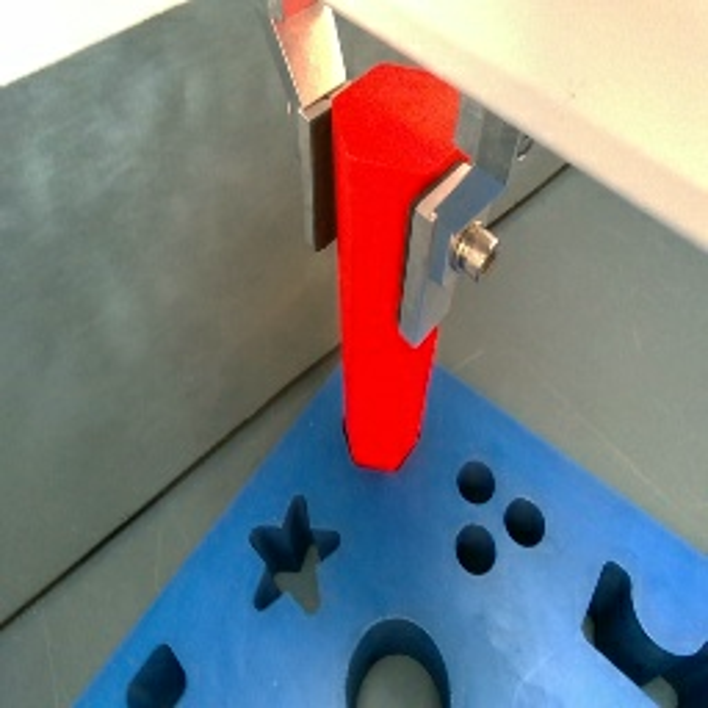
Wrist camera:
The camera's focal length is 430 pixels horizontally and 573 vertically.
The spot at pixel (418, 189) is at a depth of 0.120 metres.
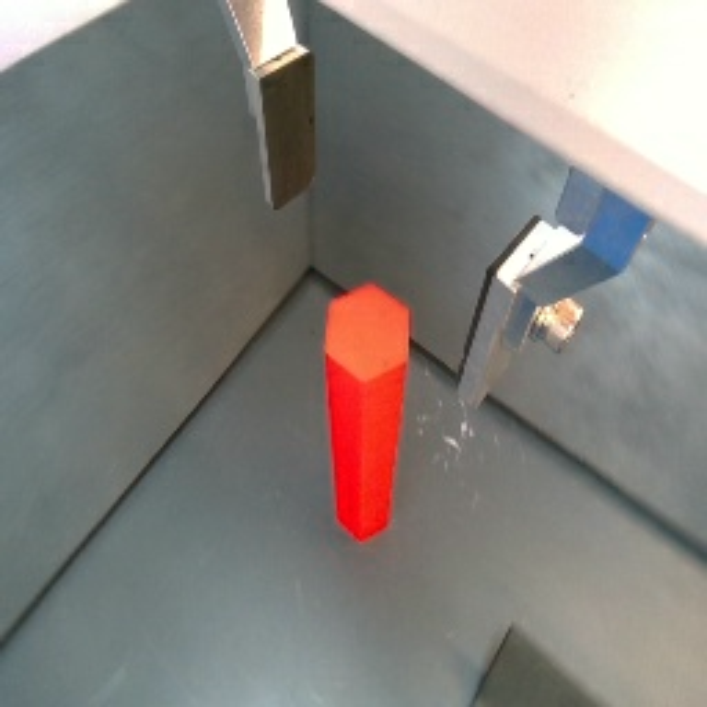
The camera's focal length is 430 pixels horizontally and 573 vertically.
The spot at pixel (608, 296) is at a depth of 0.301 metres.
